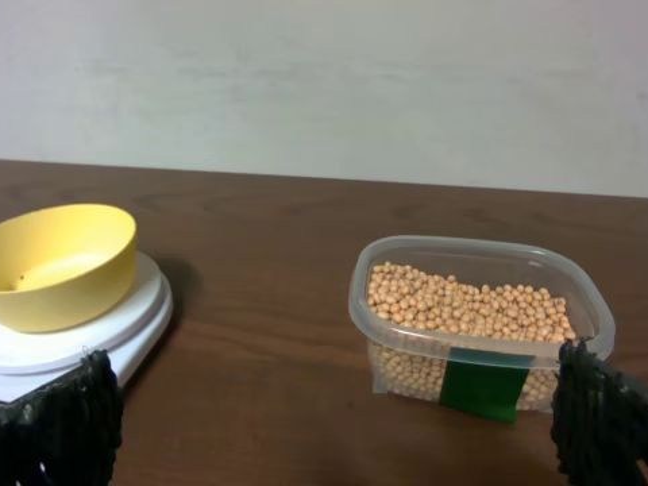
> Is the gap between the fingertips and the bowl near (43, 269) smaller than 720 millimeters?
yes
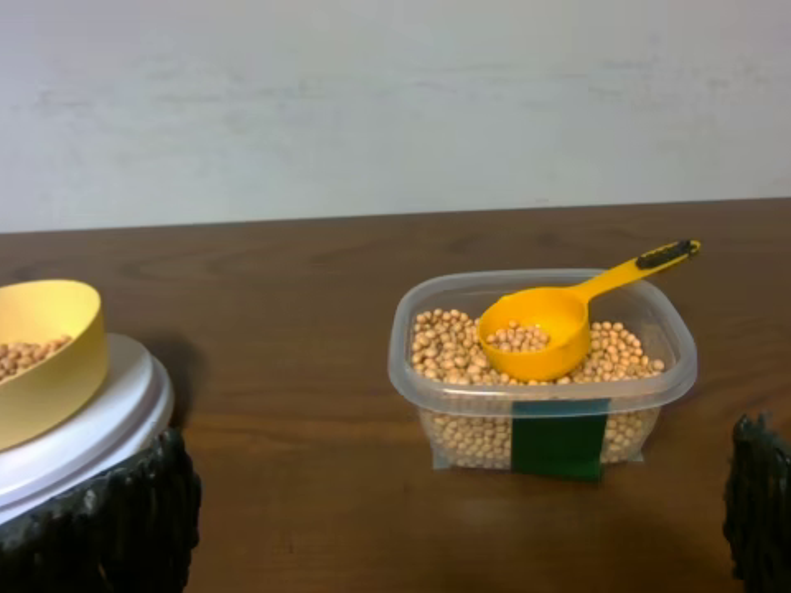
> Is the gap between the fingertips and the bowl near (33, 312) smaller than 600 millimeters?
yes
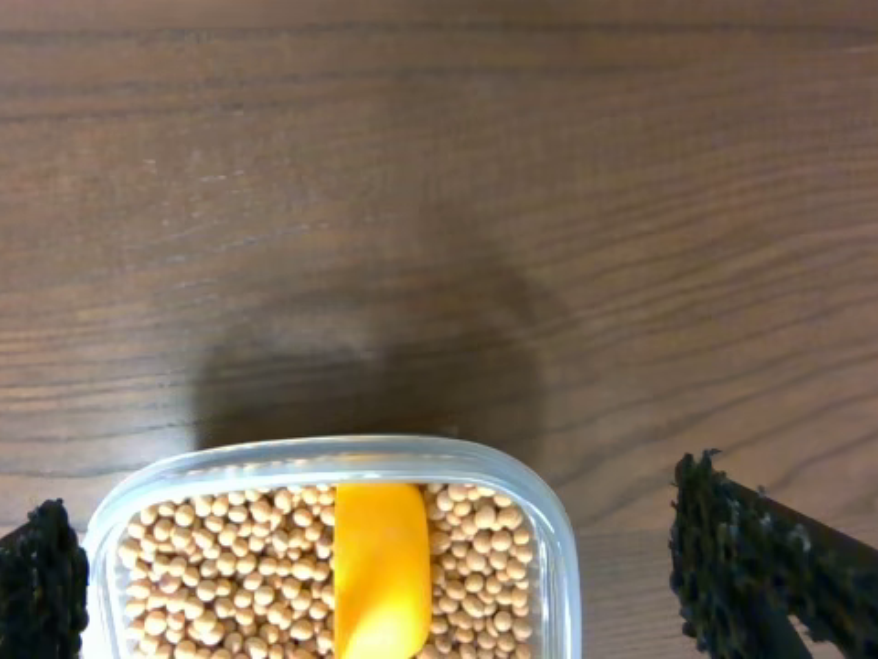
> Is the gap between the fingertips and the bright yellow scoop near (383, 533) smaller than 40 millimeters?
no
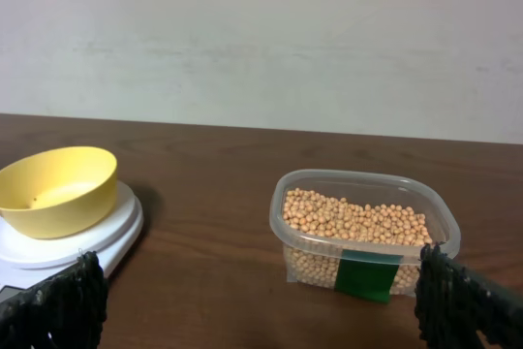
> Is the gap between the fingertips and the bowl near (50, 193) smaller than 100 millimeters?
no
